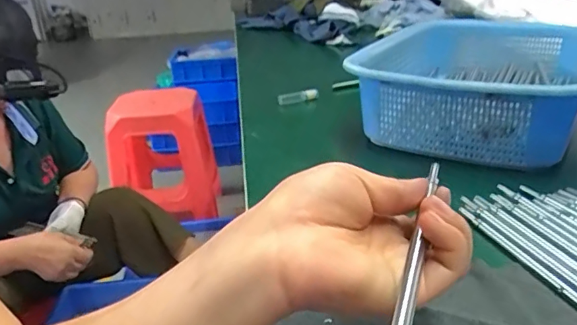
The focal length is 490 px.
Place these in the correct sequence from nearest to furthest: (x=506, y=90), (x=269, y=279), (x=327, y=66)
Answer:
1. (x=269, y=279)
2. (x=506, y=90)
3. (x=327, y=66)

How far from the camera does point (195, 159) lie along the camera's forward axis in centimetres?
145.9

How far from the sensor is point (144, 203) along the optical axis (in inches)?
44.13

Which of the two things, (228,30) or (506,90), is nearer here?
(506,90)

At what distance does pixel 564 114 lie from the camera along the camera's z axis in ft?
1.345

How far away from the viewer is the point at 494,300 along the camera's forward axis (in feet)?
0.985

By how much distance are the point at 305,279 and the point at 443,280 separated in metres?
0.069

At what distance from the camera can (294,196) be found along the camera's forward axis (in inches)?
8.71

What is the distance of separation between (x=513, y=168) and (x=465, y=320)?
0.226m

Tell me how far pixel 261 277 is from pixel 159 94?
4.398ft

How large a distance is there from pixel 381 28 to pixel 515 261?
0.692m

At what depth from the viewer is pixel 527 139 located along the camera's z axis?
0.437 meters

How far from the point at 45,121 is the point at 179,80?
37.91 inches

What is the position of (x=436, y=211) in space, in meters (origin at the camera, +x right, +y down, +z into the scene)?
(0.068, 0.022, 0.228)

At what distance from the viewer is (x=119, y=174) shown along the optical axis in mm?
1408

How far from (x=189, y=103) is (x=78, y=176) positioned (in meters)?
0.441

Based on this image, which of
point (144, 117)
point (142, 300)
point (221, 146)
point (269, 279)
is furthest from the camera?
point (221, 146)

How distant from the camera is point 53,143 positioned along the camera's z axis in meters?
1.039

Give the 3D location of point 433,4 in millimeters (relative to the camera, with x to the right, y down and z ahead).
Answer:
(314, -342, 1070)

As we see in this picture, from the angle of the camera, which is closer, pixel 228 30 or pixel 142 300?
pixel 142 300

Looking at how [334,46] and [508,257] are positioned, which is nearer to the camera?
[508,257]

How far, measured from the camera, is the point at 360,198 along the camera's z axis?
235mm

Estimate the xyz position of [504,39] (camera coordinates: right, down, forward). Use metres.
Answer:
(0.295, -0.168, 0.676)
